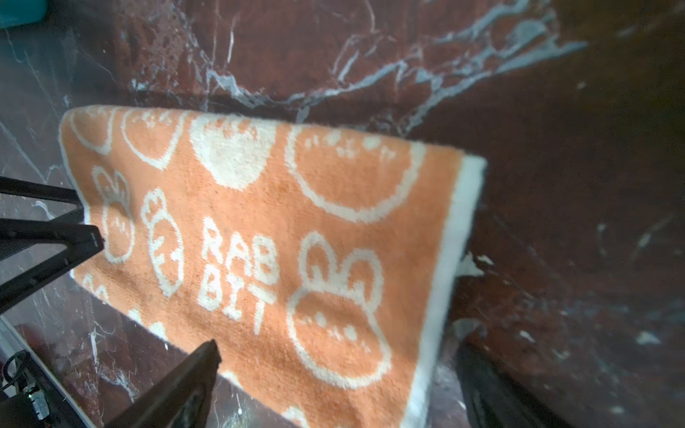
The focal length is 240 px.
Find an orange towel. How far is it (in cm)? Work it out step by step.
Location: (286, 237)
Opposite edges: (230, 380), (276, 121)
Apparent span = √((276 - 230)² + (380 - 121)²) = 263 px
Actual span ≈ 12.8 cm
Distance = focal length × actual span / apparent span = 240 × 12.8 / 263 = 11.7 cm
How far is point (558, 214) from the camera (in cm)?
7.8
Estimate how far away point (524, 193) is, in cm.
8.1
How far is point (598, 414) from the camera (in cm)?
8.0
